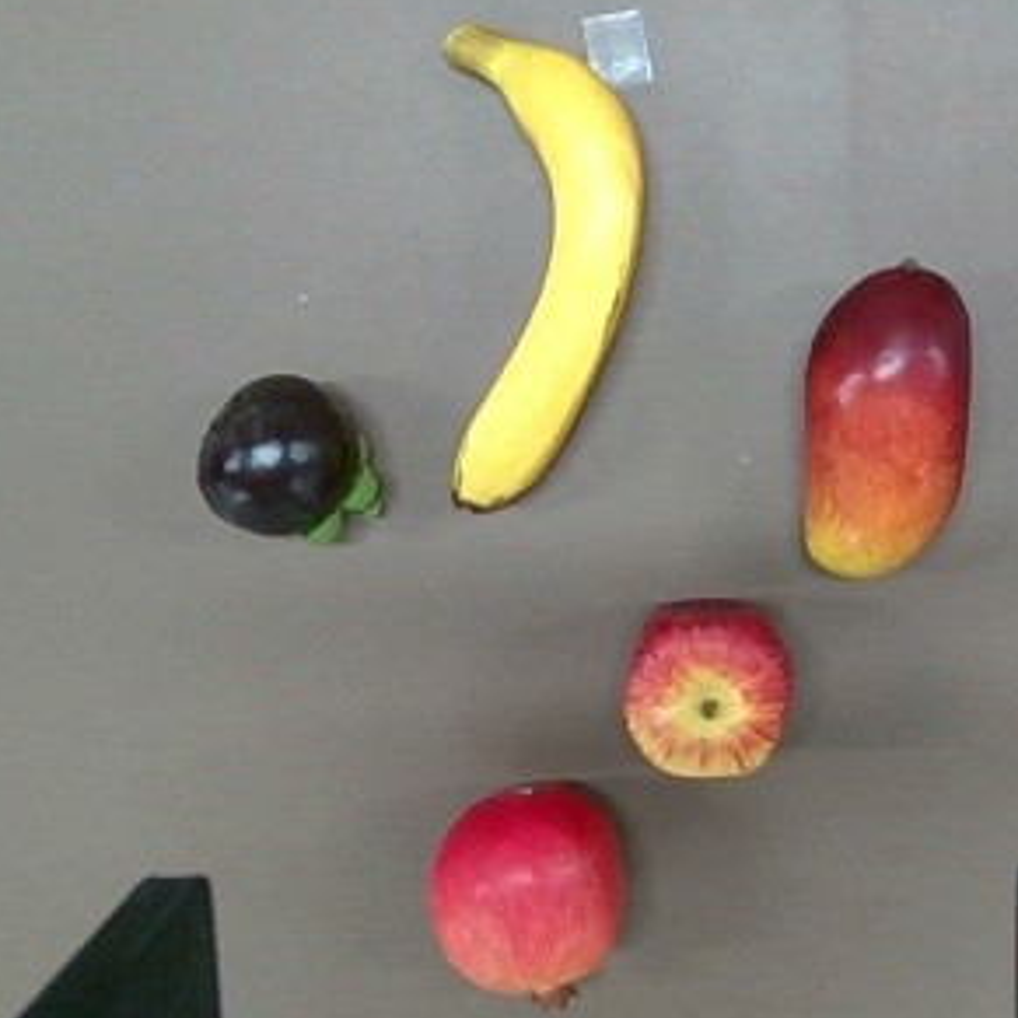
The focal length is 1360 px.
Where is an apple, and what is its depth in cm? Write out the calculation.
Location: (711, 669)
Edges: (708, 599), (708, 774)
Size in the image = 774 - 599 = 175 px
True size ≈ 6.5 cm
Depth = focal length × true size / size in the image = 1360 × 6.5 / 175 = 50.5 cm
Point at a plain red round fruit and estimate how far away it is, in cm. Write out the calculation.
Location: (533, 879)
Edges: (528, 785), (528, 991)
Size in the image = 991 - 785 = 206 px
True size ≈ 7.7 cm
Depth = focal length × true size / size in the image = 1360 × 7.7 / 206 = 50.8 cm
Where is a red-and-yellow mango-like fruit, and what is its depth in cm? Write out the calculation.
Location: (890, 355)
Edges: (888, 271), (888, 571)
Size in the image = 571 - 271 = 300 px
True size ≈ 11.4 cm
Depth = focal length × true size / size in the image = 1360 × 11.4 / 300 = 51.7 cm
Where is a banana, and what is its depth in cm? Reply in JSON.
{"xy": [578, 127], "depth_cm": 51.6}
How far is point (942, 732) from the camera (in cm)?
56.7
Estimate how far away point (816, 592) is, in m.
0.56
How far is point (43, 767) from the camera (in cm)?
58.0
